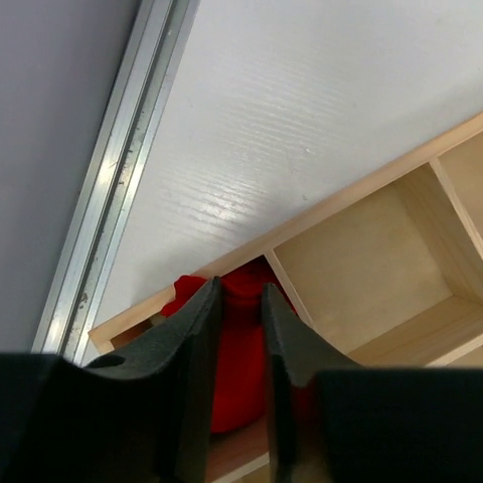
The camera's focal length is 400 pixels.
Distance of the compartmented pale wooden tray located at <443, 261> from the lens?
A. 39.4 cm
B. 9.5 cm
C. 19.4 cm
C
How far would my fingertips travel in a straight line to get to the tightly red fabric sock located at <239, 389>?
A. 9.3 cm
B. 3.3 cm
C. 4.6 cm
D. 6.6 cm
C
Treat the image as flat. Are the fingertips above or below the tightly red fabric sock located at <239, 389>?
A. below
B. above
B
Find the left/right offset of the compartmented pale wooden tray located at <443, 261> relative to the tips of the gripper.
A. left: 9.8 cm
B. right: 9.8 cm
B
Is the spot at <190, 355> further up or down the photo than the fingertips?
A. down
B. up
A
